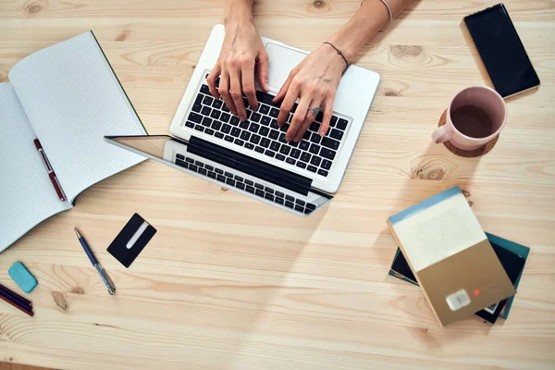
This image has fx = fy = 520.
Determine whether the blue pen at (96, 264) is wider than 20 millimeters. Return a boolean.
Answer: false
Teleop here, how wide is the laptop at (262, 136) so I can set the jaws? In millimeters, please. Leave out the unit.
Answer: 281
The blue pen at (96, 264) — depth? In millimeters, please. Leave out the unit.
Answer: 950
